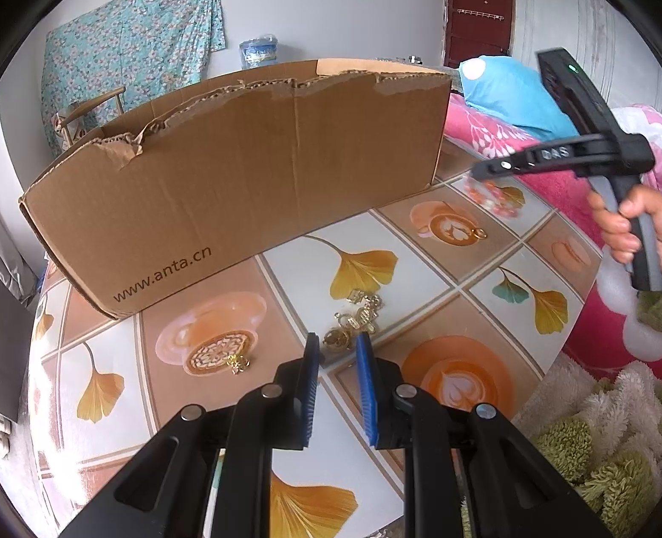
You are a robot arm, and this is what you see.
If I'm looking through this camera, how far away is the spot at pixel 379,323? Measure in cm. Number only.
13.8
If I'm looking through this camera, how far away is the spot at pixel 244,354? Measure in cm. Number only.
12.7
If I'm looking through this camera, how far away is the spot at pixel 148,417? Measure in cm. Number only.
9.8
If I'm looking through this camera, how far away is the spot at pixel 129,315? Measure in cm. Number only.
14.0
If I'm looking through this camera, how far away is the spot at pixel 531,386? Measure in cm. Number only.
10.2
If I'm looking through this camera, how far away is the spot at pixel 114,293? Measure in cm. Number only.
12.4
